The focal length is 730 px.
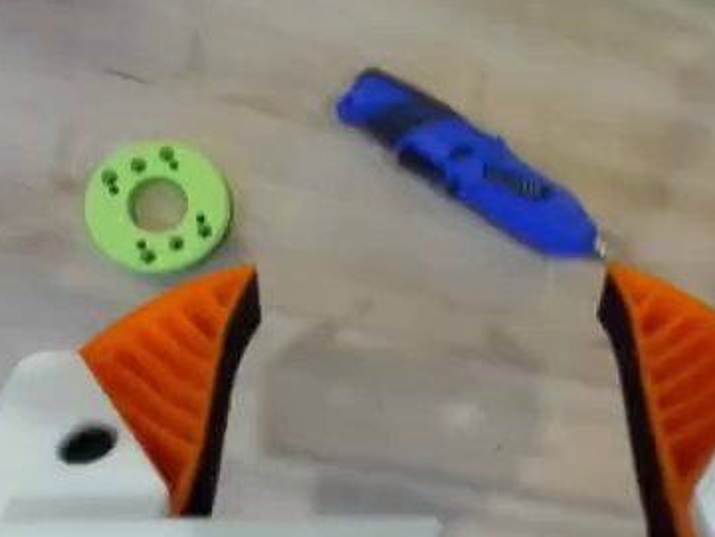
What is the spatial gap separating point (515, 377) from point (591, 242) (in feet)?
0.37

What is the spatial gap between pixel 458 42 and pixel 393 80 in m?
0.08

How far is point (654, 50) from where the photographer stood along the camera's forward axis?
1.914ft

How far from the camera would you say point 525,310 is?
0.53 metres

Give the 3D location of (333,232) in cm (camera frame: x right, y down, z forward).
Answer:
(-1.6, -2.6, 52.0)

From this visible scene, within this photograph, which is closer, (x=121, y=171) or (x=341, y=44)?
(x=121, y=171)

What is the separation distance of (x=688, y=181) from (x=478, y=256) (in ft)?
0.63

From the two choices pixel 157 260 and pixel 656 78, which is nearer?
pixel 157 260

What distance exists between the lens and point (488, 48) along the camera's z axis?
0.56 metres

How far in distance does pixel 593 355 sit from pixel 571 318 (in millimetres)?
32

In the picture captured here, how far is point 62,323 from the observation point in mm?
486

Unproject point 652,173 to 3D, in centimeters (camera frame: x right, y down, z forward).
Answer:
(23.8, -7.7, 56.6)

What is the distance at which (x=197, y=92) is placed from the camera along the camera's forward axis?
51.9cm

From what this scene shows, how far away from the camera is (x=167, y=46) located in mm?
521

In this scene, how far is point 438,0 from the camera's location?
55.9 centimetres

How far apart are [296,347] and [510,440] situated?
16.6cm

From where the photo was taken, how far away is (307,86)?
1.746 ft

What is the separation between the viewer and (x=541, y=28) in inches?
22.43

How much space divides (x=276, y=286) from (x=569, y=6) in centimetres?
33.0

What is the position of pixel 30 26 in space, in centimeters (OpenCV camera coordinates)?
(-22.3, -16.6, 50.8)

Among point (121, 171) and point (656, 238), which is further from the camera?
point (656, 238)
